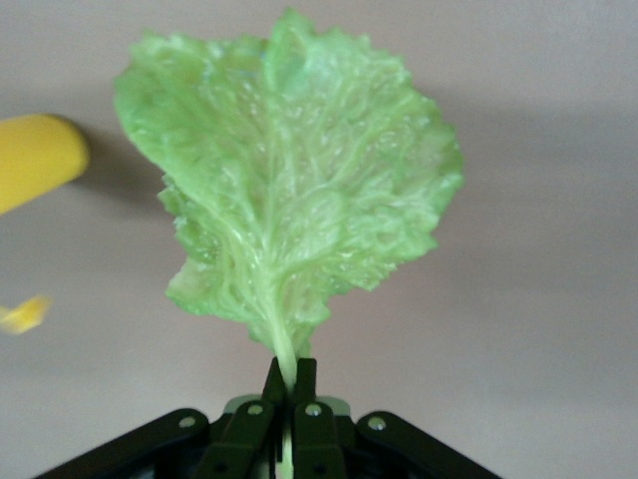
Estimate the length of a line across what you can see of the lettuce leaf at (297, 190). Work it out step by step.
Real span ≈ 12.4 cm
Edge pixels: (146, 37), (383, 278)
Span in pixels = √((383 − 146)² + (278 − 37)²) = 338 px
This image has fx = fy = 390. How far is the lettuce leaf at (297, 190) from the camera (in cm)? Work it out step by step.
Distance = focal length × real span ÷ span in pixels = 390 × 12.4 ÷ 338 = 14.3 cm
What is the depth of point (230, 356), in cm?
34.1
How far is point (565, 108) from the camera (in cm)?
23.4
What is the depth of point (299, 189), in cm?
13.7
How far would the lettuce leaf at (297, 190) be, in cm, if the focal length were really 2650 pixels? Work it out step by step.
Distance = focal length × real span ÷ span in pixels = 2650 × 12.4 ÷ 338 = 97.2 cm
